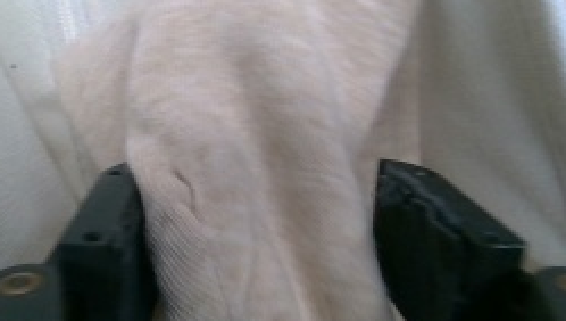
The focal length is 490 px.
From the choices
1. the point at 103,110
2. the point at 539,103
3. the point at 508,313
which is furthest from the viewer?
the point at 103,110

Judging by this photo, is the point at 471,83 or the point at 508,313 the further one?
the point at 471,83

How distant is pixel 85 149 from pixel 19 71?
0.032 metres

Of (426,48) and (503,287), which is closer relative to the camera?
(503,287)

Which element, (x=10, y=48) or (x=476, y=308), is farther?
(x=10, y=48)

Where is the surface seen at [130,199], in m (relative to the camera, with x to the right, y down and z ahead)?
(-0.028, 0.007, 0.087)

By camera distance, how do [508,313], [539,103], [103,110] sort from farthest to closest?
[103,110]
[539,103]
[508,313]

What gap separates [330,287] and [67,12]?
11.9cm

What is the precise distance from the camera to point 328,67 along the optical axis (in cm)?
11.2

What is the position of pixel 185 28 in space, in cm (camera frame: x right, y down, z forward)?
(-2.3, -3.0, 11.3)

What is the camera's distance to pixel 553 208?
106mm

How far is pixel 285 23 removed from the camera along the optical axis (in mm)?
111

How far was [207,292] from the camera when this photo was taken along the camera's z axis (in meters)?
0.090

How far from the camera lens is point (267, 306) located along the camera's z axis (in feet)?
0.307

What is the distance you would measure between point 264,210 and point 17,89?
0.099 meters

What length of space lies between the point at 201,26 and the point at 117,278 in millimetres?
64

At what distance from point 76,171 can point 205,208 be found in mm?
79

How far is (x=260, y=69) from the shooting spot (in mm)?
107

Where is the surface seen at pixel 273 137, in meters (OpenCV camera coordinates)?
(-0.002, -0.005, 0.104)

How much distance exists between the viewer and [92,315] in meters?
0.071

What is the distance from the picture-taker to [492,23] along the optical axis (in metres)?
0.103

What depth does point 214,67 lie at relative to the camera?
0.353ft
